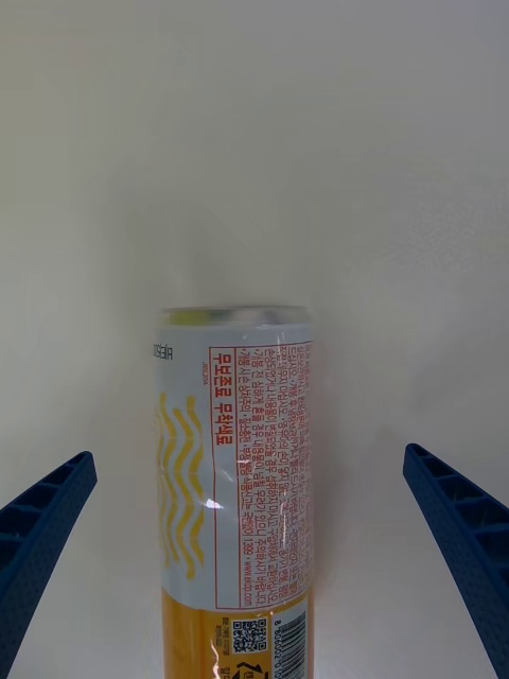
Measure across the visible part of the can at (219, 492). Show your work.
Actual span ≈ 4.7 cm
Edge pixels: (158, 493), (310, 491)
Span in pixels = √((310 − 158)² + (493 − 491)²) = 152 px
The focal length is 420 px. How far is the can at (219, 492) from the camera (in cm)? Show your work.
Depth = focal length × actual span ÷ span in pixels = 420 × 4.7 ÷ 152 = 13.0 cm
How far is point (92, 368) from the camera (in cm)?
17.4
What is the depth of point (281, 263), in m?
0.157
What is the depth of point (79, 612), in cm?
18.6
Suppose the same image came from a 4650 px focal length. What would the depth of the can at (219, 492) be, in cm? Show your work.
Depth = focal length × actual span ÷ span in pixels = 4650 × 4.7 ÷ 152 = 143.8 cm
